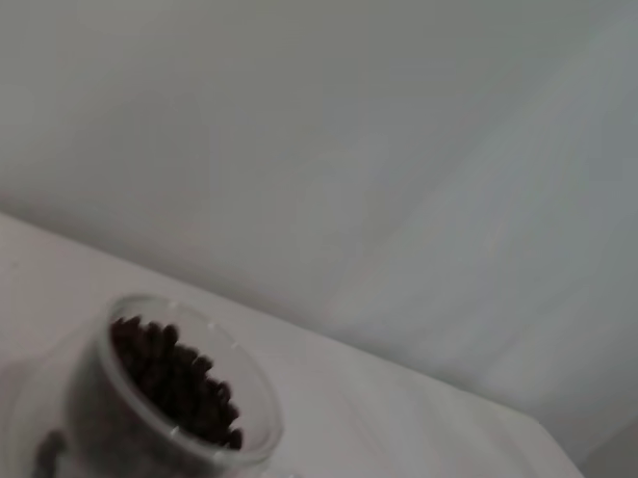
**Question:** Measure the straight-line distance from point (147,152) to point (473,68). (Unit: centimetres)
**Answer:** 25.4 centimeters

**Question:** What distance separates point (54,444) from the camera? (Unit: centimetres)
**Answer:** 27.8 centimeters

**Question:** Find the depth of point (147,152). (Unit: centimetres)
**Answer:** 41.8 centimeters

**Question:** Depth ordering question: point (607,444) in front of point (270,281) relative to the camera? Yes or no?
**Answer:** No

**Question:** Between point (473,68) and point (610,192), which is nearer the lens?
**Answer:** Point (473,68)

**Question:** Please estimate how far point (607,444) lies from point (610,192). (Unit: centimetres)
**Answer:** 61.6 centimeters

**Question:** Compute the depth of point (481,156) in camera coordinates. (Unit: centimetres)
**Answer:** 55.8 centimeters

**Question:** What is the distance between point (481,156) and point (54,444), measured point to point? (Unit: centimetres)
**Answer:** 41.3 centimeters

